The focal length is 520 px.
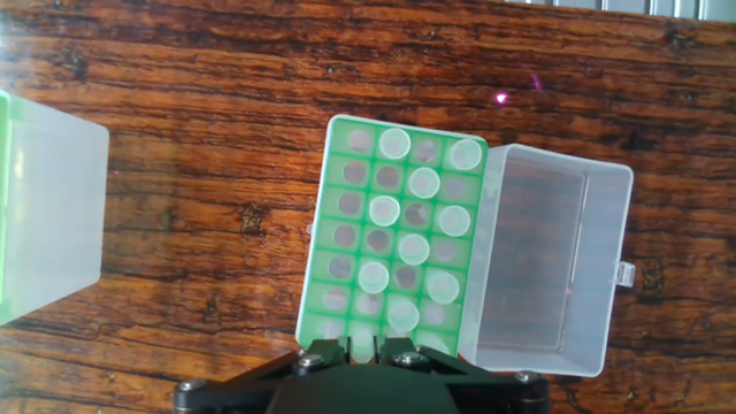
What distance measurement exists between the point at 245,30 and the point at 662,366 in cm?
42.1

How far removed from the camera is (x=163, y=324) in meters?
0.400

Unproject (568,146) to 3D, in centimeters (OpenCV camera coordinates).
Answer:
(15.5, -4.4, 41.1)

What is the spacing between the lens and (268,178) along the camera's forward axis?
0.402 meters

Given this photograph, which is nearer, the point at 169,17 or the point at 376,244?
the point at 376,244

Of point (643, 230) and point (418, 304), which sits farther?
point (643, 230)

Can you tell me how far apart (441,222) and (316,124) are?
0.572 ft

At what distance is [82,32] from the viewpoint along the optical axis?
0.394 m

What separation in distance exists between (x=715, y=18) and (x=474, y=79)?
0.200 metres

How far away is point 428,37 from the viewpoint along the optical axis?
404mm

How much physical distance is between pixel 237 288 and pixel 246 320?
0.026 m

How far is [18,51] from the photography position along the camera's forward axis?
0.392m

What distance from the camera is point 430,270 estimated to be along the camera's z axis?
266 mm

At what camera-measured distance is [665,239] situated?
0.414m

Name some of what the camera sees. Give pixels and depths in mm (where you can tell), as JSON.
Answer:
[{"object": "clear lid", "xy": [541, 265]}, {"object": "taller holder", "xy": [58, 207], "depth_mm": 329}, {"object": "low green rack", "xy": [322, 230], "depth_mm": 273}]

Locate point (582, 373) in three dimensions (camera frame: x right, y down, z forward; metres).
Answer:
(0.127, 0.103, 0.314)

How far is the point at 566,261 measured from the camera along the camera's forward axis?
0.368m

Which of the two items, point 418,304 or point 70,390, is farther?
point 70,390
